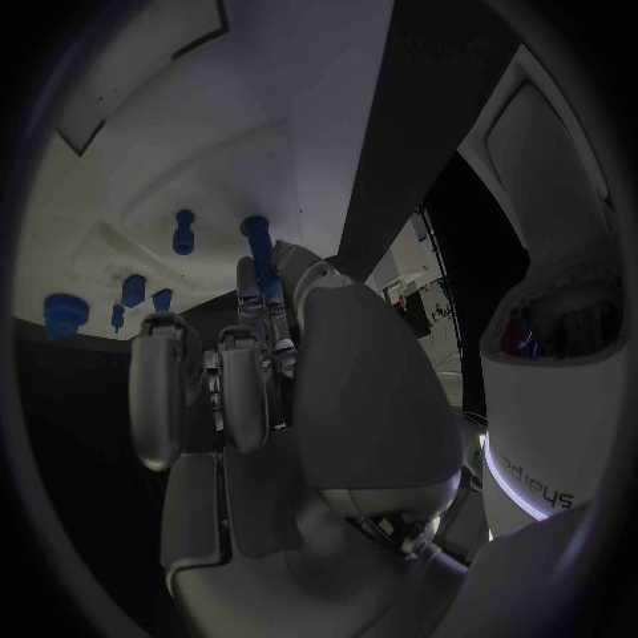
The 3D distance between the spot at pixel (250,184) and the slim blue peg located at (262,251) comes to 4.3 centimeters.
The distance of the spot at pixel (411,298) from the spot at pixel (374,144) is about 178.3 centimeters.
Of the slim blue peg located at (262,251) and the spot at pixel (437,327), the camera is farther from the spot at pixel (437,327).
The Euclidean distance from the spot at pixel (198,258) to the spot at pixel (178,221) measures 5.2 centimeters.
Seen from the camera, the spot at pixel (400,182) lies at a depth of 13.7 centimeters.
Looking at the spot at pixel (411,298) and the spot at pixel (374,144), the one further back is the spot at pixel (411,298).
